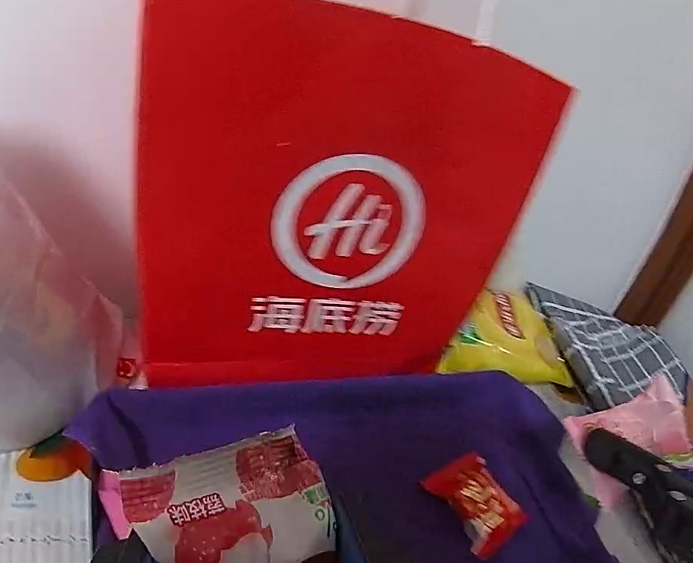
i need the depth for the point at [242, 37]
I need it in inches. 7.0 in.
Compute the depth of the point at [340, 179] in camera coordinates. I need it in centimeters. 24.0 cm.
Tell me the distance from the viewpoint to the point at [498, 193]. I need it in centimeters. 27.2 cm.
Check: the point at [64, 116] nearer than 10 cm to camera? No.
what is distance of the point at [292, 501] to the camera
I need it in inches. 3.7 in.
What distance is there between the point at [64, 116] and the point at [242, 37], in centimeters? 16.6 cm.
